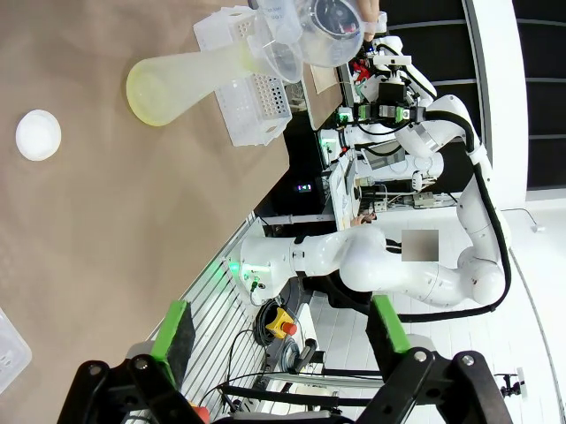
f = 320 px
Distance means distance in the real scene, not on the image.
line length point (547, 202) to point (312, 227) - 387 centimeters
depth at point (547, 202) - 361 centimeters
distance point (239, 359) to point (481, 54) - 474 centimeters
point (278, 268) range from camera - 85 centimeters
